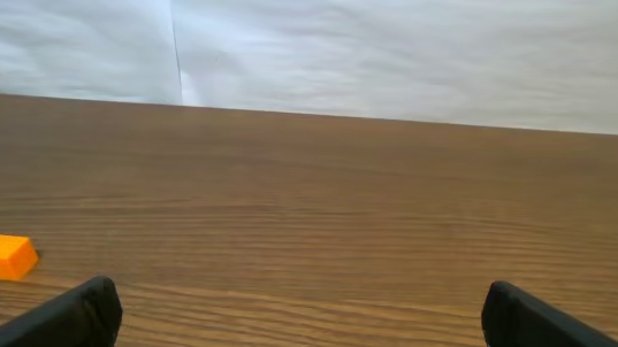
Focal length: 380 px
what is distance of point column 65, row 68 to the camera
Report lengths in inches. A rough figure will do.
About 24 in
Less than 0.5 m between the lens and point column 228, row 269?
Yes
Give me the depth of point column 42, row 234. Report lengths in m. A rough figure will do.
About 0.35 m
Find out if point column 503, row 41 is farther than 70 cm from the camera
No
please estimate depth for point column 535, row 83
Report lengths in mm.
About 588 mm
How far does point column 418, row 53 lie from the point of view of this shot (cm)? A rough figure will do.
About 57 cm
